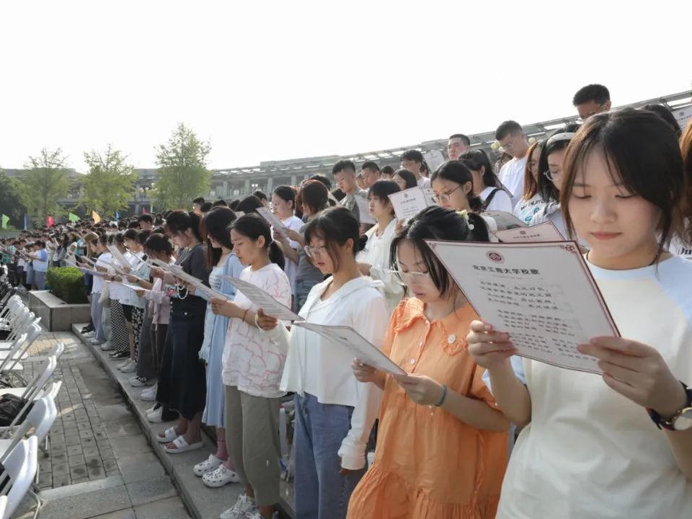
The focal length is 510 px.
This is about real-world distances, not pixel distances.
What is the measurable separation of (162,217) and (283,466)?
8.25 meters

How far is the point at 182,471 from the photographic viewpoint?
4079 millimetres

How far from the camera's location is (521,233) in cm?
146

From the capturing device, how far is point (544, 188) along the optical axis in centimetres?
292

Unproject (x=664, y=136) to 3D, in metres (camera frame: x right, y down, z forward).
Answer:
(0.64, -0.25, 1.05)

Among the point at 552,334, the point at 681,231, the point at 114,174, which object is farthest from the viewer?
the point at 114,174

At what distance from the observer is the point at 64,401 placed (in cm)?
655

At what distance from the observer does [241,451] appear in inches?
128

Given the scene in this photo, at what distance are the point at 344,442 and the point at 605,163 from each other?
162 centimetres

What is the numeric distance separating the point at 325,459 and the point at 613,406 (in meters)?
1.59

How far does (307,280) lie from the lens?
14.4 feet

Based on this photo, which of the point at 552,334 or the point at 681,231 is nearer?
the point at 552,334

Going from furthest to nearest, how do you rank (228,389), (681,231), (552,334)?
(228,389) → (681,231) → (552,334)

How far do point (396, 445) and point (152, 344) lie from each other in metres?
4.91

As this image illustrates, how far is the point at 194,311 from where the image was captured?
4.34 meters

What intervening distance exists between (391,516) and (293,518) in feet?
4.66

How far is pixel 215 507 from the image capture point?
11.4 ft

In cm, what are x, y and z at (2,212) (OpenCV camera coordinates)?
(-3054, -420, 4453)

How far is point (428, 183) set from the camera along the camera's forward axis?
20.1ft

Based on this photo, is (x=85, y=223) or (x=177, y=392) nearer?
(x=177, y=392)

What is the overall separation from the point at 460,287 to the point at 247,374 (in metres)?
2.24

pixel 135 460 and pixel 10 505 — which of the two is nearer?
pixel 10 505

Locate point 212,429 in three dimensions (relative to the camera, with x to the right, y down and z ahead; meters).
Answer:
(-1.25, 1.59, 4.73)
